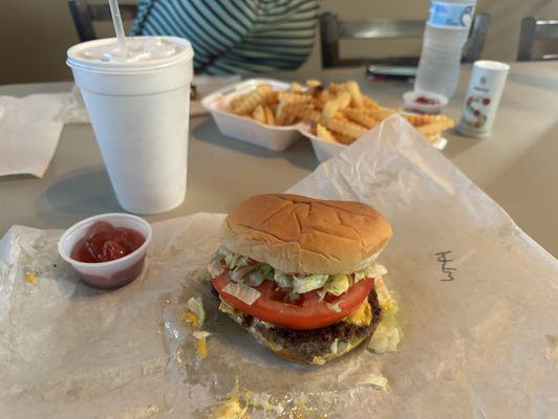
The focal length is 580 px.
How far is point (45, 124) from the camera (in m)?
0.66
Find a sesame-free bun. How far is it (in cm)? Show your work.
Pixel: (305, 234)
Endpoints: (221, 227), (389, 238)
Span in pixels = √((389 − 221)² + (238 − 227)²) = 168 px
Real span ≈ 11.1 cm
Distance = focal length × real span ÷ span in pixels = 580 × 11.1 ÷ 168 = 38.3 cm
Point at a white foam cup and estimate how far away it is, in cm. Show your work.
Pixel: (138, 116)
Endpoints: (115, 39), (159, 211)
Span in pixels = √((159 − 115)² + (211 − 39)²) = 178 px
Real span ≈ 13.6 cm
Distance = focal length × real span ÷ span in pixels = 580 × 13.6 ÷ 178 = 44.3 cm
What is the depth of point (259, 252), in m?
0.38
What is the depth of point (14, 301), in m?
0.40
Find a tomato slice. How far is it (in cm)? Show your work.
Pixel: (299, 308)
Endpoints: (221, 298), (356, 306)
Span in pixels = √((356 − 221)² + (306 − 298)²) = 135 px
Real span ≈ 8.7 cm
Distance = focal length × real span ÷ span in pixels = 580 × 8.7 ÷ 135 = 37.4 cm
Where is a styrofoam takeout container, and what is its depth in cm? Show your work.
Pixel: (266, 131)
Endpoints: (201, 104), (443, 148)
Span in pixels = √((443 − 201)² + (148 − 104)²) = 246 px
Real span ≈ 26.2 cm
Distance = focal length × real span ÷ span in pixels = 580 × 26.2 ÷ 246 = 61.8 cm
